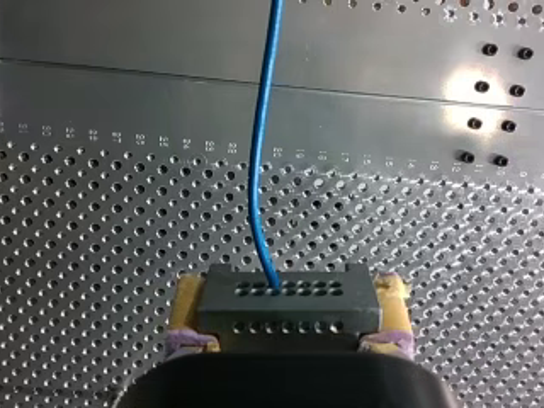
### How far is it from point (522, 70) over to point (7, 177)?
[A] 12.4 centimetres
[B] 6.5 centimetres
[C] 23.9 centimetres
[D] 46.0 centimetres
[D]

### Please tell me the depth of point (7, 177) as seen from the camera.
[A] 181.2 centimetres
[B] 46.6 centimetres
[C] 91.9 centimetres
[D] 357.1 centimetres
[B]

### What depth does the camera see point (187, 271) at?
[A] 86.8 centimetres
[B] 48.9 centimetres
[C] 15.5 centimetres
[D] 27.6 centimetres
[B]

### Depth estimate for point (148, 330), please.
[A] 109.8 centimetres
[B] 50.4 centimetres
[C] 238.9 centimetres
[B]

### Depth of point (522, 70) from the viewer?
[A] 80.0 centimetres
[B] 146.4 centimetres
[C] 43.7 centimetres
[C]

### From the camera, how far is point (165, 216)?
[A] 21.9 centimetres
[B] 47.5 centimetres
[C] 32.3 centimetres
[B]

